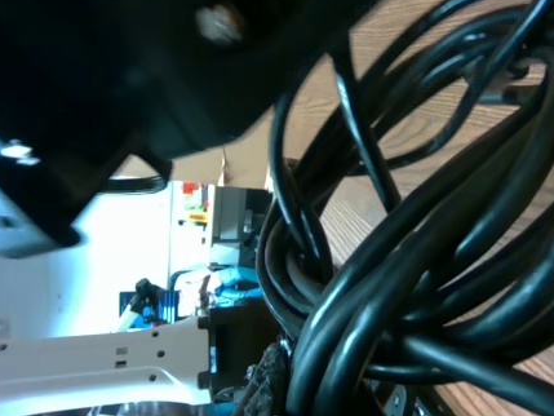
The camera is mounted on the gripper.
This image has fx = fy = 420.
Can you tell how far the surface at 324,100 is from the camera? 24.4 in
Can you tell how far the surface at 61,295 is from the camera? 152.5 in
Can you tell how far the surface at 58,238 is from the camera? 2.8 in
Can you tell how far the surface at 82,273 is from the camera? 152.4 in
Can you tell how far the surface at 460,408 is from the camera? 11.3 in
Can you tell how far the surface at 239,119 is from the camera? 3.1 in
